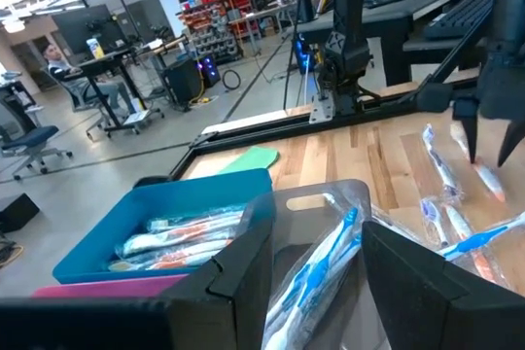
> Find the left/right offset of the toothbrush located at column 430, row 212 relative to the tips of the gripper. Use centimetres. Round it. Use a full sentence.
The lateral move that lines the hand up with the toothbrush located at column 430, row 212 is 16 cm right.
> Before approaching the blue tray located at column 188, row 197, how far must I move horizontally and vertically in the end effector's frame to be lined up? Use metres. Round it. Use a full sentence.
In the gripper's frame, pointing the fingers straight at the blue tray located at column 188, row 197 calls for a shift of 0.17 m left and 0.15 m down.
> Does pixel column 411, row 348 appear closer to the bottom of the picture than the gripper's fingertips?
Yes.
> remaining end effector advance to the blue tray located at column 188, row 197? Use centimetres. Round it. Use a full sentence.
For the fingertips to be even with the blue tray located at column 188, row 197, the arm must advance 37 cm.
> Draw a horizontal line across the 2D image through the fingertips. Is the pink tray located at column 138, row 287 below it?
Yes.
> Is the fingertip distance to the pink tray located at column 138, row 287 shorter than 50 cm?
yes
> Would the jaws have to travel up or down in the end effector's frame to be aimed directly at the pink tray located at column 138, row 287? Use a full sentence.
In the tool frame, the vertical direction toward the pink tray located at column 138, row 287 is down.
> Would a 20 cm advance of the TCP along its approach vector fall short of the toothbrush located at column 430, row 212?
yes
